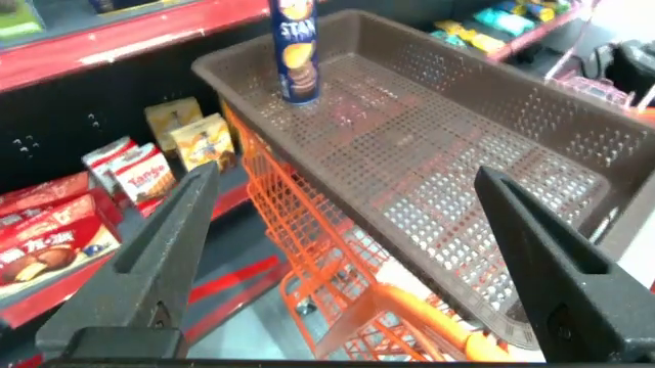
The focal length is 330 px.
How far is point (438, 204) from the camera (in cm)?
41.2
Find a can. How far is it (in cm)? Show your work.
Position in the image: (292, 51)
Edge pixels: (276, 52), (316, 51)
Span in the image = √((316 - 276)² + (52 - 51)²) = 40 px
True span ≈ 5.9 cm
Distance = focal length · true span / span in the image = 330 · 5.9 / 40 = 48.7 cm
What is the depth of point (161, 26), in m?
0.48
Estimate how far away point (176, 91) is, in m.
0.82
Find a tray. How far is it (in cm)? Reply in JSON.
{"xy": [424, 112], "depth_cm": 52.3}
